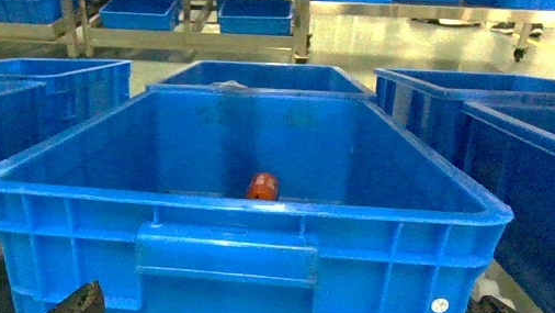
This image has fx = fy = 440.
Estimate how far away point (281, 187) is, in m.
0.690
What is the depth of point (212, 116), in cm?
66.7
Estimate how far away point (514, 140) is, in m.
0.508
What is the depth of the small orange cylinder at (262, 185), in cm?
66.0
